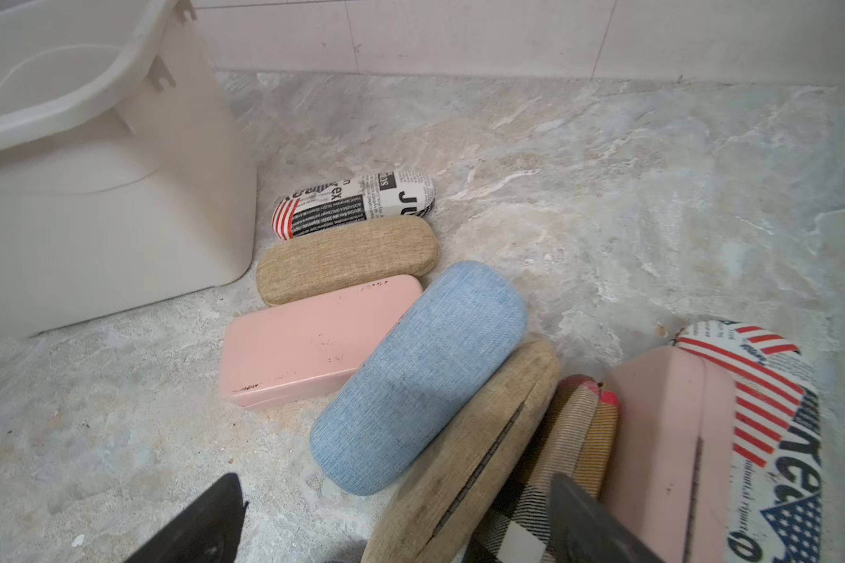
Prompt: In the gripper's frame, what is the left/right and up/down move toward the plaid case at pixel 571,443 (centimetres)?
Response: right 8.8, down 3.8

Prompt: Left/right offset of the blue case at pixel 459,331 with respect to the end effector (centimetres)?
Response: right 3.9

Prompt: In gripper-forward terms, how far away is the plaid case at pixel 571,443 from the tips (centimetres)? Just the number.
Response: 5.0

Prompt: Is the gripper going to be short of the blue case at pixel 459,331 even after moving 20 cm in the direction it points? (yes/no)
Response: No

